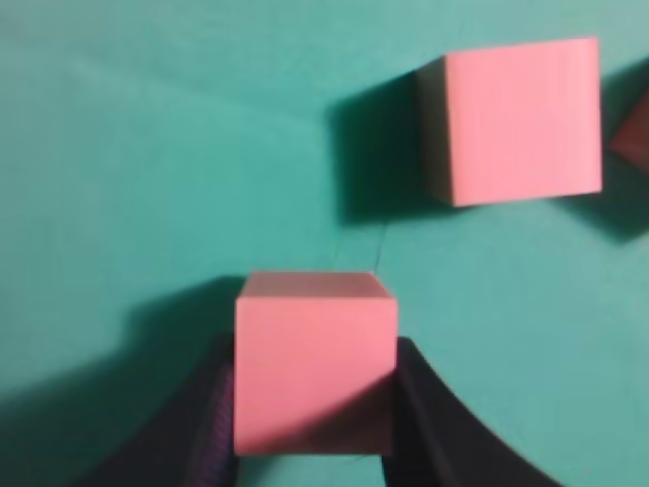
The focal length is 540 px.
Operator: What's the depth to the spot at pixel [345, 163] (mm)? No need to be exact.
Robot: It's 139 mm away.
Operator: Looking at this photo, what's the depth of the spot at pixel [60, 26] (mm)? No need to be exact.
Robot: It's about 131 mm away.
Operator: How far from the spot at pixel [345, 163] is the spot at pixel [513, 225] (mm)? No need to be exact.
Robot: About 47 mm, straight-line.
